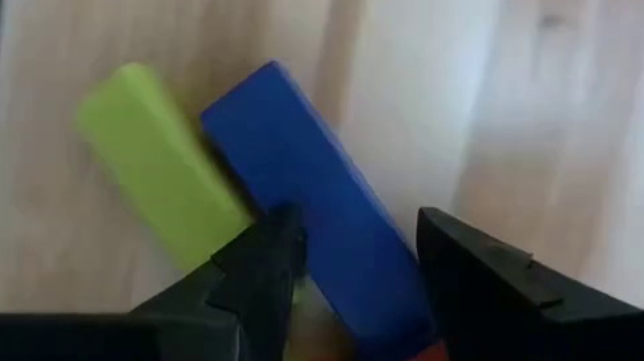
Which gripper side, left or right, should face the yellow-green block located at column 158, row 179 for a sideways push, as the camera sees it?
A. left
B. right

A. left

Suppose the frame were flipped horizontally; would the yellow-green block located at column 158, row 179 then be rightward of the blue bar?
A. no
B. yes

B. yes

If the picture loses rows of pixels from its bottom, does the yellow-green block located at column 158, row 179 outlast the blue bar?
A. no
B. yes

B. yes

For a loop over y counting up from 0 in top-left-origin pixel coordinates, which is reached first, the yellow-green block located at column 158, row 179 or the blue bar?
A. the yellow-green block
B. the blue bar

A. the yellow-green block

